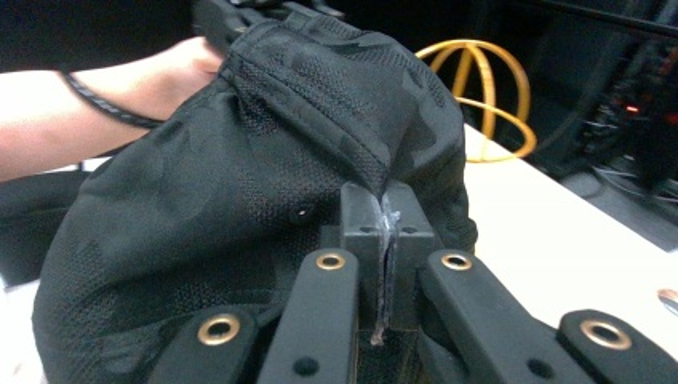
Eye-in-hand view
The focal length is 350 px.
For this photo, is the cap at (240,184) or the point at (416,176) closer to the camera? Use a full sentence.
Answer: Of the point at (416,176) and the cap at (240,184), the one nearer the lens is the cap at (240,184).
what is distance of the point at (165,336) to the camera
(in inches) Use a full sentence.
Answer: In this image, the depth of the point at (165,336) is roughly 3.8 in.
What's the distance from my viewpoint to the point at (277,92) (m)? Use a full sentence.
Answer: The camera is separated from the point at (277,92) by 0.119 m.
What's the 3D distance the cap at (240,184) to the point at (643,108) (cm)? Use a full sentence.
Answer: distance from the cap at (240,184) to the point at (643,108) is roughly 231.0 cm
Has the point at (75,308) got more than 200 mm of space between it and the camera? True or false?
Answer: False.
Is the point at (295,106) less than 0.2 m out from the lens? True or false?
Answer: True.
